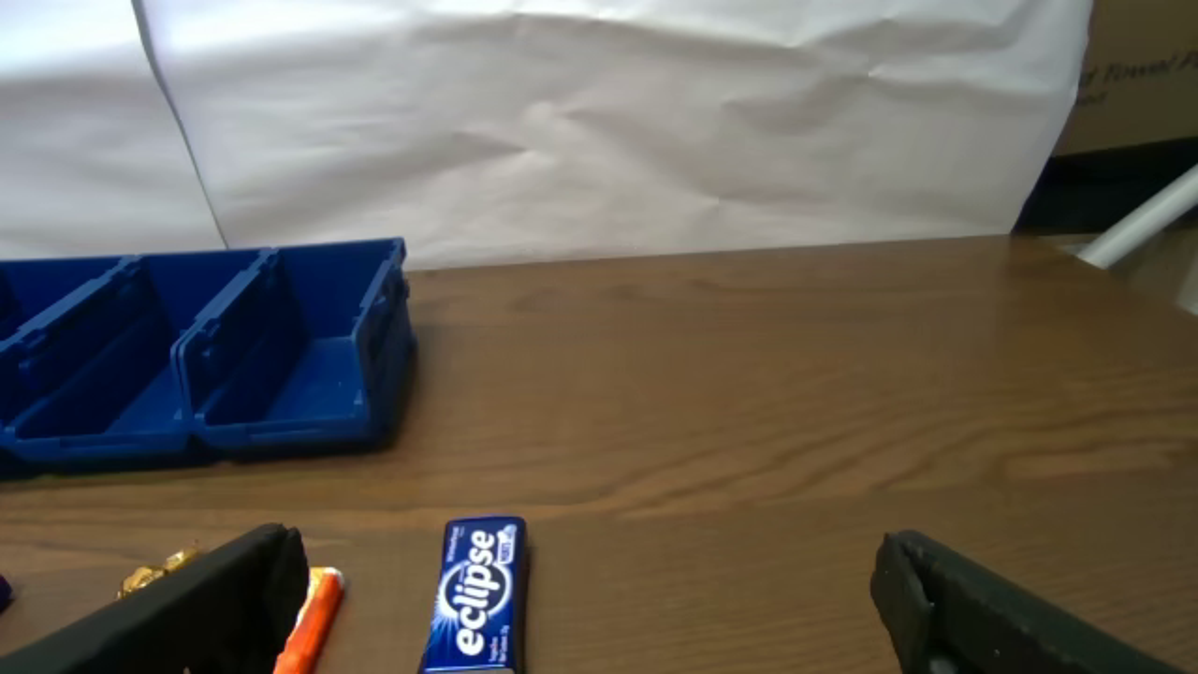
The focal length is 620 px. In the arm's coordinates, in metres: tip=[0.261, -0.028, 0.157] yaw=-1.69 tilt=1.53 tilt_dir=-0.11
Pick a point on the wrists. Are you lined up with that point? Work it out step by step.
Wrists: pixel (221, 603)
Spot straight below the gripper: below the image
Offset right in the image ≈ -0.047 m
Offset up in the image ≈ -0.023 m (measured in the arm's xy plane; from this camera angle, the point appears above the landing spot)
Image right, in the arm's axes = (cos(yaw), sin(yaw)) = (cos(-1.69), sin(-1.69)) = (-0.119, -0.993)
Image up, in the arm's axes = (-sin(yaw), cos(yaw)) = (0.993, -0.119)
Move = offset right × image right + offset up × image up = -0.047 × (-0.119, -0.993) + (-0.023) × (0.993, -0.119) = (-0.017, 0.049) m
New position = tip + move = (0.261, -0.028) + (-0.017, 0.049) = (0.244, 0.021) m
Distance to move = √((-0.017)² + 0.049²) = 0.052 m
Lined up (within 0.02 m)? 0.052 ≥ 0.02, so no
